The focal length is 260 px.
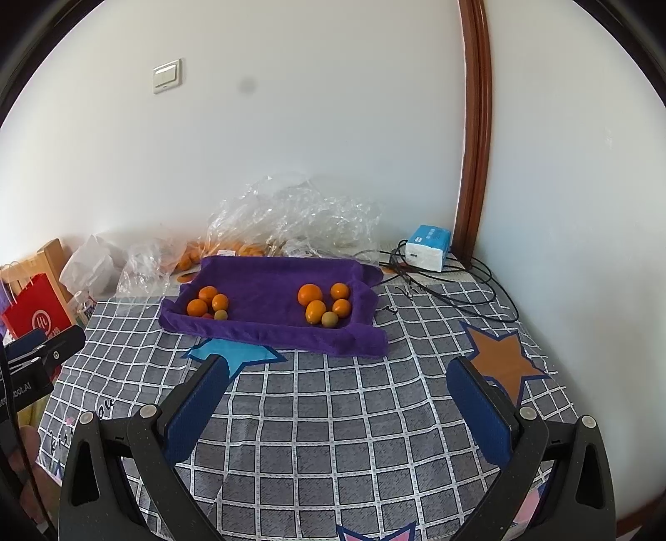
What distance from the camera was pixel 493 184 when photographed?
0.54 m

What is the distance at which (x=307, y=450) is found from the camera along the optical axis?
242 millimetres

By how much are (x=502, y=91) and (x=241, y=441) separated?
844mm

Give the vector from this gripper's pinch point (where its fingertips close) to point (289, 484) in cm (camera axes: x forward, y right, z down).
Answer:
(8.0, -5.2, 17.8)

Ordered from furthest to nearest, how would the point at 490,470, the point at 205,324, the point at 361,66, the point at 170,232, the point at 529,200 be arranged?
the point at 170,232 → the point at 361,66 → the point at 529,200 → the point at 205,324 → the point at 490,470

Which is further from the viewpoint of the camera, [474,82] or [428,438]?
[474,82]

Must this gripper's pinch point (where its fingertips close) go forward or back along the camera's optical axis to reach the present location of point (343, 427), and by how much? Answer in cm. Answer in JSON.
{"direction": "forward", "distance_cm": 14.2}

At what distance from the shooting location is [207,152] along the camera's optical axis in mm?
529

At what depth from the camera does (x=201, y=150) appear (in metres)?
0.52

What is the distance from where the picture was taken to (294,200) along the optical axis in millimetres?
598

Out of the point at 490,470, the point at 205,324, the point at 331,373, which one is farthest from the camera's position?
the point at 205,324

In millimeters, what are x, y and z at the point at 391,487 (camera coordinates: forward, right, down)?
(205, 57, 217)

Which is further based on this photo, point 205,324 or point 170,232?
point 170,232

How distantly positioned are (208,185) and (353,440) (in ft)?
2.12

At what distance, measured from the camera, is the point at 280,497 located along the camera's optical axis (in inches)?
7.70

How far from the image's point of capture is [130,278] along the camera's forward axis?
18.10 inches

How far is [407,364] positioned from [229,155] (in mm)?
605

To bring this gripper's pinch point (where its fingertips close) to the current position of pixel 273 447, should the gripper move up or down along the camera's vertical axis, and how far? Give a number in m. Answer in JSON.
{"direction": "down", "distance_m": 0.149}

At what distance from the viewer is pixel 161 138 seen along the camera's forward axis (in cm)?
48.3

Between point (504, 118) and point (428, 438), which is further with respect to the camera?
point (504, 118)

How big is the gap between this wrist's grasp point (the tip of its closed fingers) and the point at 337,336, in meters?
0.23

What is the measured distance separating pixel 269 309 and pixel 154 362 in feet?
0.76

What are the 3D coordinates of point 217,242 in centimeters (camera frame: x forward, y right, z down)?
(58.5, -29.8, -10.1)

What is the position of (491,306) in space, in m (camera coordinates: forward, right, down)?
(0.454, 0.311, 0.046)

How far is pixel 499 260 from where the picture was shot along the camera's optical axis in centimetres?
55.6

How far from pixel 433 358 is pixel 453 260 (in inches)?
13.96

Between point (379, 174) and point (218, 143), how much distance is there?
0.42 m
